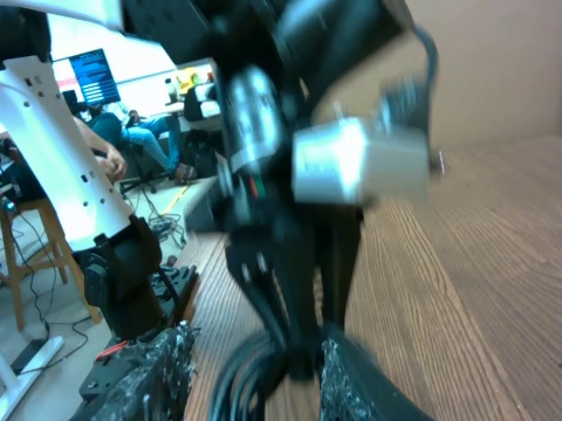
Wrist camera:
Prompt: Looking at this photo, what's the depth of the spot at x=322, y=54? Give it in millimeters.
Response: Approx. 202 mm.

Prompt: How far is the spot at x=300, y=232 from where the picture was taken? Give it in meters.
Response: Approx. 0.185 m.

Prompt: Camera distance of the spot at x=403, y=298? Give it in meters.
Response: Approx. 0.484 m.

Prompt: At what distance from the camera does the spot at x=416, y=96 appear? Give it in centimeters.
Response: Approx. 16.2 cm.

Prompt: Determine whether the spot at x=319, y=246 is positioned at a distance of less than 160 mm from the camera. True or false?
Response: False.

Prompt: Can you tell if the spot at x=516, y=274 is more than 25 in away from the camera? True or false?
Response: False.

